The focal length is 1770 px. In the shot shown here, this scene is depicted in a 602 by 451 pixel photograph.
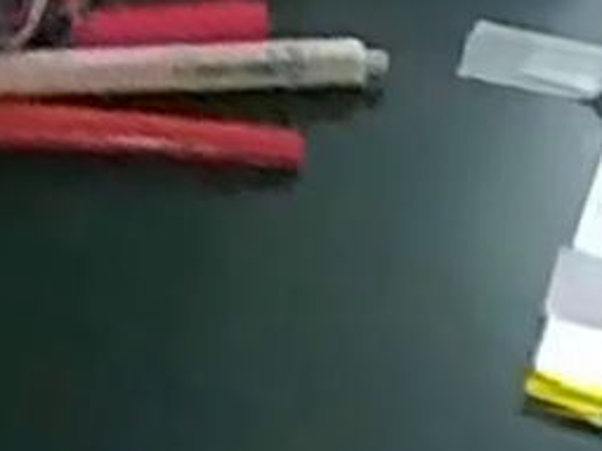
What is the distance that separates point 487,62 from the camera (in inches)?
16.84

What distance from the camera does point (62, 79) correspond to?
0.411 meters

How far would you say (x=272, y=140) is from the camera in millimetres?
400

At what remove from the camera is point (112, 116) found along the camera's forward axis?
0.403 metres

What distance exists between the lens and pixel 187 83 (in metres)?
0.415

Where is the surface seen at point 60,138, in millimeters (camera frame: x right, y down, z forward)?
(-55, -20, 404)

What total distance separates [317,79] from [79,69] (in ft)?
0.183

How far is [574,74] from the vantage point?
0.422 metres

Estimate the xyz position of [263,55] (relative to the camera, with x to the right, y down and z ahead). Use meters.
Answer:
(-0.009, -0.040, 0.415)

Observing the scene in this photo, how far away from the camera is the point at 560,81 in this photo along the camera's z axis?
0.421m

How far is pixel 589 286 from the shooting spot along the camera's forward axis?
37.3 cm

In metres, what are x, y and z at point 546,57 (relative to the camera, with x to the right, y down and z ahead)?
(0.060, -0.041, 0.428)

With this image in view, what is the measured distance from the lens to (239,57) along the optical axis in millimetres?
414
